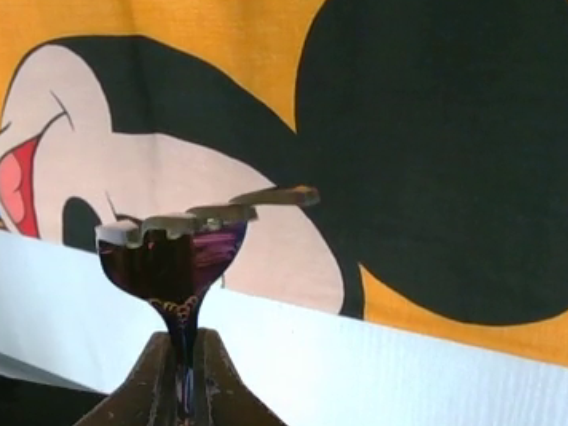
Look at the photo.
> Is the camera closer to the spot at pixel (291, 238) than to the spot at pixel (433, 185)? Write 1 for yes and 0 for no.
0
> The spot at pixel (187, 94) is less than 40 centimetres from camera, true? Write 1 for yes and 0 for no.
1
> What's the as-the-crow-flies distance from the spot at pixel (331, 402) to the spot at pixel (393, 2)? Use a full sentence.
The segment joining the spot at pixel (331, 402) and the spot at pixel (393, 2) has a length of 23.5 centimetres.
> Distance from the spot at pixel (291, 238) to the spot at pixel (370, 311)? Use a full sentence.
The direct distance between the spot at pixel (370, 311) and the spot at pixel (291, 238) works out to 5.6 centimetres.
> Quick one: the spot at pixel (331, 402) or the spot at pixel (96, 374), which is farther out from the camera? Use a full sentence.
As for the spot at pixel (96, 374) and the spot at pixel (331, 402), the farther away is the spot at pixel (96, 374).
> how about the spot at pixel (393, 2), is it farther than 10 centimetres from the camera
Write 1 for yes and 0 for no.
1
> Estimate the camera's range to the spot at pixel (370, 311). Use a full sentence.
Relative to the camera, the spot at pixel (370, 311) sits at a depth of 32.6 centimetres.
